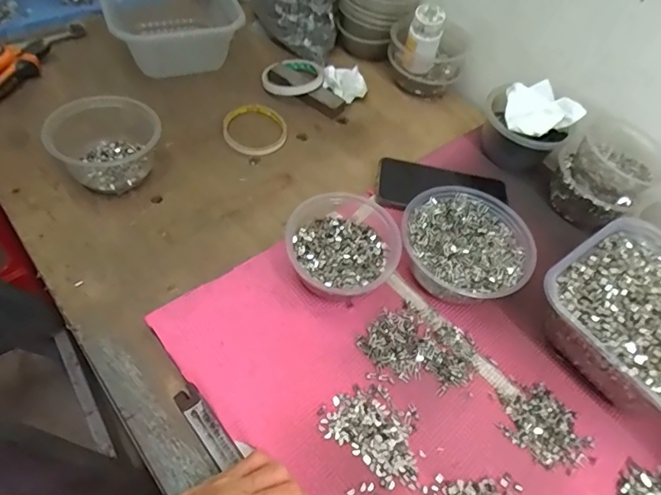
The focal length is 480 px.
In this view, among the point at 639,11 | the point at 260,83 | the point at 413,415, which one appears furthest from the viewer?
the point at 260,83

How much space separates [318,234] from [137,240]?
0.628 feet

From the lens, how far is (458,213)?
516mm

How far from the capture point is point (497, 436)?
427 millimetres

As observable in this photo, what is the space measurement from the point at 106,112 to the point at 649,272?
586 mm

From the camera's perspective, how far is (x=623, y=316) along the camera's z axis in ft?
1.378

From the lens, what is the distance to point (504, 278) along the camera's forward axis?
461 millimetres

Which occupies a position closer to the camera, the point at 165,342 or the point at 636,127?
the point at 165,342

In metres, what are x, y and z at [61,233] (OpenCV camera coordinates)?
(-0.281, -0.015, 0.501)

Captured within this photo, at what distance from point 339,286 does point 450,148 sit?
11.97 inches

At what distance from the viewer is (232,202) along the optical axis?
1.824ft

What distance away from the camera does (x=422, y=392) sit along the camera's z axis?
44.4 centimetres

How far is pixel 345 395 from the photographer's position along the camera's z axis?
0.432 m

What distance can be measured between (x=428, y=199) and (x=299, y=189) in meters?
0.158

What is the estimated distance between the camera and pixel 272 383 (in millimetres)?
434

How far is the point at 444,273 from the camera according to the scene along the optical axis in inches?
18.15

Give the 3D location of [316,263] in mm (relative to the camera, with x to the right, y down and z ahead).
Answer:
(-13, 15, 459)

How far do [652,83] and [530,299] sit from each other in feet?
0.932

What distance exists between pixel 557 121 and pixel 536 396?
323 mm

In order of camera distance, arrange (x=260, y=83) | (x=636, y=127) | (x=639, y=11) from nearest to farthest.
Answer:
(x=639, y=11) < (x=636, y=127) < (x=260, y=83)

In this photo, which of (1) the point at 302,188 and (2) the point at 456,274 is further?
(1) the point at 302,188

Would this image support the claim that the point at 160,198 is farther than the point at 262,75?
No

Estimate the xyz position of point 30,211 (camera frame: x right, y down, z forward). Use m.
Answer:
(-0.323, -0.039, 0.516)
